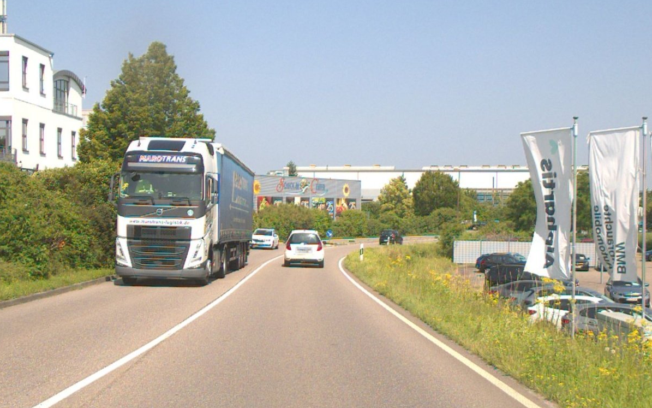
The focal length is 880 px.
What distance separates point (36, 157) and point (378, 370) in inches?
2290

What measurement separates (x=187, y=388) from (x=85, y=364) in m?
2.04

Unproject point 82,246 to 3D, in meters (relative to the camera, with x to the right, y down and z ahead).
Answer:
(-7.27, 1.20, 26.04)

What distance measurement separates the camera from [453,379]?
920 cm

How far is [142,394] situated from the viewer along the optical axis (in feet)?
26.8

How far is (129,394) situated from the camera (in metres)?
8.08

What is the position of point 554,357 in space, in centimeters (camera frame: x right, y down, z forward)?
(241, 155, 937)

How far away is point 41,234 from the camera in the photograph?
72.4 feet

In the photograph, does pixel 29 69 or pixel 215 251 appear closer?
pixel 215 251

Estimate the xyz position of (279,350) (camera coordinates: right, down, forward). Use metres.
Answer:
(-0.59, 1.79, 11.23)

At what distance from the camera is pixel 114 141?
4748 centimetres

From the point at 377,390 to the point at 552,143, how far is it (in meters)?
14.9

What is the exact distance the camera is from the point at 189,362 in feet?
33.2

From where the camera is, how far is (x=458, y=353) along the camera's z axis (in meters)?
11.3

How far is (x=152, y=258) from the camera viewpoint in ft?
77.9

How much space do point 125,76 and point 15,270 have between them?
90.0 ft

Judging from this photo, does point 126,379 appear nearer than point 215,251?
Yes

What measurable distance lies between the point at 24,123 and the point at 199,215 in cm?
4236

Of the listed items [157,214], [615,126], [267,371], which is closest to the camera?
[267,371]

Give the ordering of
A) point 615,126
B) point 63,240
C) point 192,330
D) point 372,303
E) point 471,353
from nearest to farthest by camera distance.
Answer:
1. point 471,353
2. point 192,330
3. point 372,303
4. point 615,126
5. point 63,240

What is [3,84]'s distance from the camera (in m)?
59.5

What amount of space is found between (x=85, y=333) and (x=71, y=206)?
15.4 m
